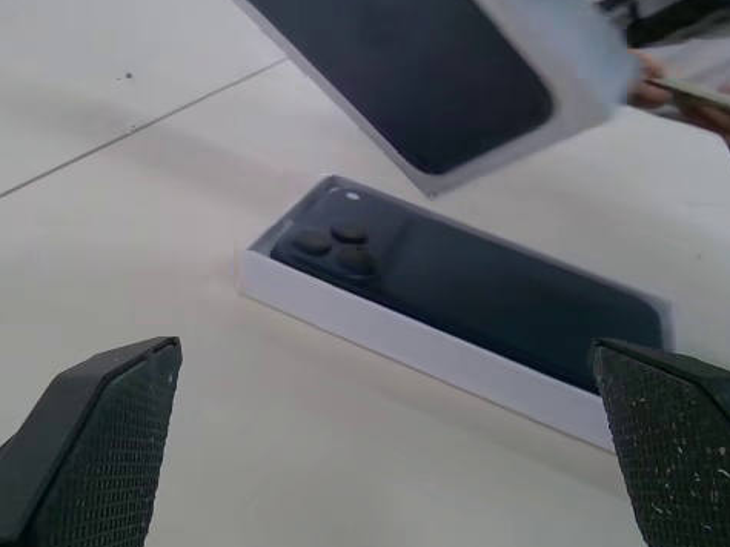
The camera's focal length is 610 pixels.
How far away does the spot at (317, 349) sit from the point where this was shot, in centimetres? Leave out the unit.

22.3

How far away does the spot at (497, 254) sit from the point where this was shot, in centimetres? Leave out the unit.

26.8

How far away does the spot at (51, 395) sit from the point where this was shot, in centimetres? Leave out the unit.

7.0

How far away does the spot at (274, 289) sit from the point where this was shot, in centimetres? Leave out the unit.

23.4

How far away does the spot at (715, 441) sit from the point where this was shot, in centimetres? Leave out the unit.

7.2

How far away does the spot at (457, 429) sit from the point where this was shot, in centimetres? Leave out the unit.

20.7

